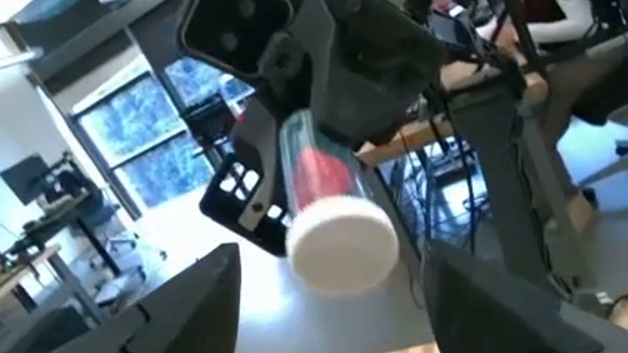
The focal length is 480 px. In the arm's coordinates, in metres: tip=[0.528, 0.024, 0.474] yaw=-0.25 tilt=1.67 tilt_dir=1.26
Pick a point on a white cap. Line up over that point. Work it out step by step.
White cap: pixel (341, 242)
Spot straight below the gripper: (330, 263)
Offset right in the picture ≈ 0.003 m
Offset up in the picture ≈ 0.004 m
Picture right, in the arm's axes = (cos(yaw), sin(yaw)) = (cos(-0.25), sin(-0.25)) = (0.969, -0.247)
Picture up, in the arm's axes = (-sin(yaw), cos(yaw)) = (0.247, 0.969)
Move = offset right × picture right + offset up × picture up = 0.003 × (0.969, -0.247) + 0.004 × (0.247, 0.969) = (0.004, 0.003) m
Goal = tip + move = (0.528, 0.024) + (0.004, 0.003) = (0.532, 0.027) m
Distance to move = √(0.004² + 0.003²) = 0.005 m
Already lined up (within 0.02 m)? 0.005 < 0.02, so yes
